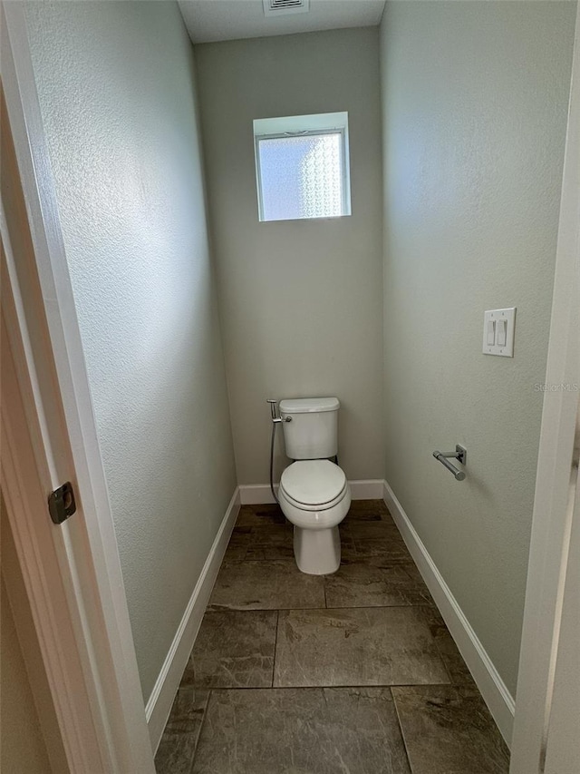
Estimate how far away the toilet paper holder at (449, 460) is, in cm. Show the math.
Opposite edges: (458, 444), (458, 481)
Actual span ≈ 12.5 cm
Span in the image = 481 - 444 = 37 px
Focal length ≈ 330 px
Depth = focal length · actual span / span in the image = 330 · 12.5 / 37 = 111.5 cm
